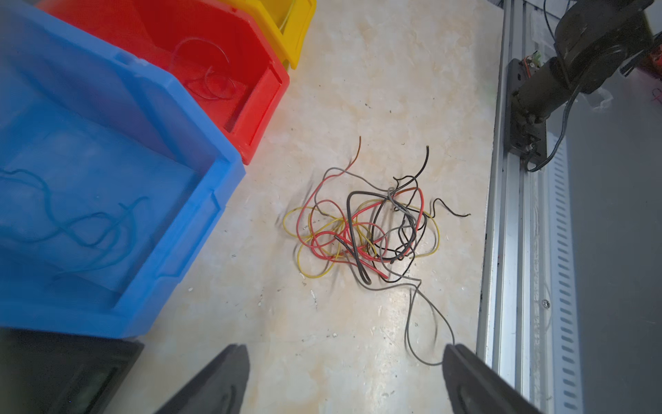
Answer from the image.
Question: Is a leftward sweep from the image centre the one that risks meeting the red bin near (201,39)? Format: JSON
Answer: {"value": "yes"}

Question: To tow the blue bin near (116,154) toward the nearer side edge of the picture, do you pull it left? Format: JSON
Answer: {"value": "yes"}

